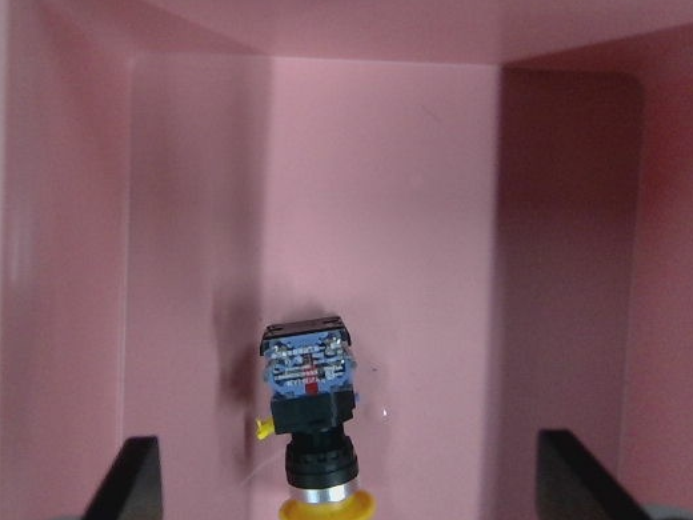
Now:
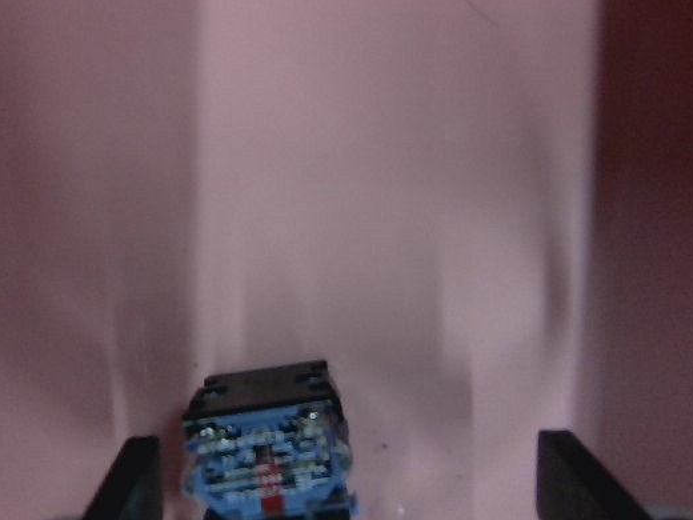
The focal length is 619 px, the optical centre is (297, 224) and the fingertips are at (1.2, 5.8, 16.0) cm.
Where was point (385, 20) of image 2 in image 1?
[375, 117]
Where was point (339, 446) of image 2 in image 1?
[349, 355]
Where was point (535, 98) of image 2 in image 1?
[462, 162]
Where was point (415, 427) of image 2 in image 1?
[392, 358]
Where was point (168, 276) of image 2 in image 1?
[246, 266]
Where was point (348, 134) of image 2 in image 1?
[354, 182]
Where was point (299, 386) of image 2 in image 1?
[326, 324]
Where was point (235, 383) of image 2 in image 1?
[287, 326]
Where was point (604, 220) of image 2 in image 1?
[501, 232]
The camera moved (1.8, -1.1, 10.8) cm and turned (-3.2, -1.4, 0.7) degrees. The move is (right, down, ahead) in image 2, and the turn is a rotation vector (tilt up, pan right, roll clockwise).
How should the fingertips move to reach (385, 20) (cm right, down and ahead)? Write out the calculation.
Match in image 1: (375, 117)
Lens distortion: small
Without the rotation = (375, 117) rotated by (3.2, 1.4, -0.7) degrees = (390, 80)
Disparity in y = 80 - 20 = 60 px
Pixels from centre = 80 - 224 = -144 px
Depth = (focal length * move down - pixels from centre * move ahead) / disparity = (619 * (-1.1) - (-144) * 10.8) / 60 = (-680.9 - (-1555.2)) / 60 = 874.3 / 60 = 14.6 cm
Right of the camera = (x - centre x) * depth / focal length = (385 - 297) * 14.6 / 619 = 2.1 cm
Down from the camera = (y - centre y) * depth / focal length = (20 - 224) * 14.6 / 619 = -4.8 cm
Offset = (right, down, depth) - fingertips = (2.1, -4.8, 14.6) - (1.2, 5.8, 16.0) = (0.9, -10.6, -1.4) cm
Is that point where the fingertips would close? no
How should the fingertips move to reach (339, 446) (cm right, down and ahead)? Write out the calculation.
Match in image 1: (349, 355)
Lens distortion: small
Without the rotation = (349, 355) rotated by (3.2, 1.4, -0.7) degrees = (365, 319)
Disparity in y = 319 - 446 = -127 px
Pixels from centre = 319 - 224 = 95 px
Depth = (focal length * move down - pixels from centre * move ahead) / disparity = (619 * (-1.1) - 95 * 10.8) / (-127) = (-680.9 - 1026) / (-127) = -1706.9 / (-127) = 13.4 cm
Right of the camera = (x - centre x) * depth / focal length = (339 - 297) * 13.4 / 619 = 0.9 cm
Down from the camera = (y - centre y) * depth / focal length = (446 - 224) * 13.4 / 619 = 4.8 cm
Offset = (right, down, depth) - fingertips = (0.9, 4.8, 13.4) - (1.2, 5.8, 16.0) = (-0.3, -1.0, -2.6) cm
Is that point where the fingertips would close? maybe
